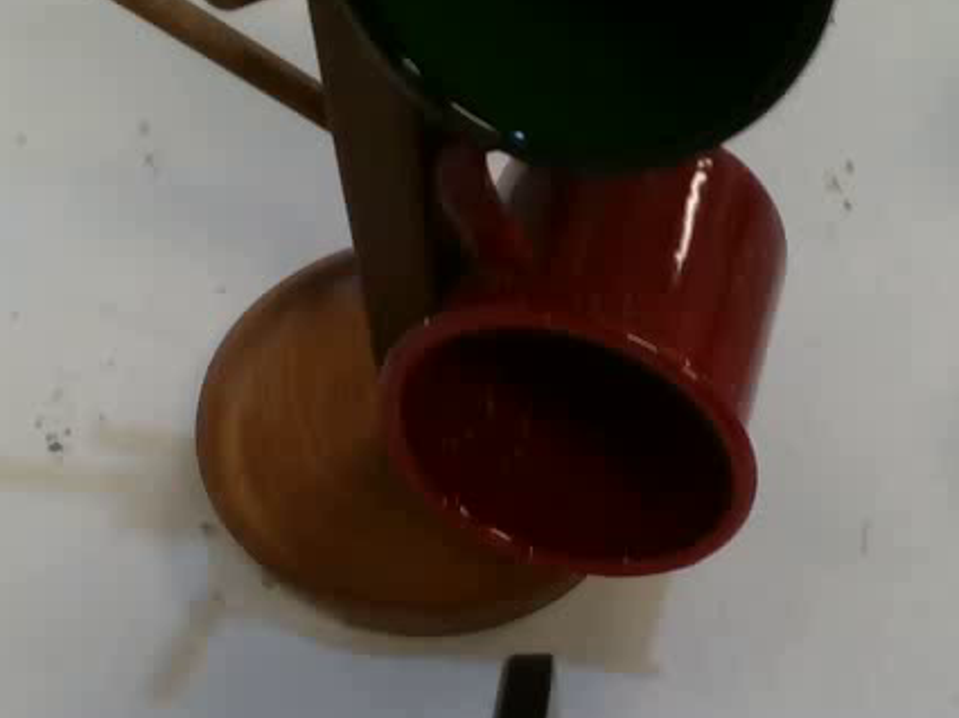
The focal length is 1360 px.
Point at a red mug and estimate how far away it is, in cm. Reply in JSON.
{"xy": [567, 409], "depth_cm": 40.4}
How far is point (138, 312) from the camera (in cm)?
48.2
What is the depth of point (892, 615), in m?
0.42
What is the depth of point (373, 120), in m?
0.32
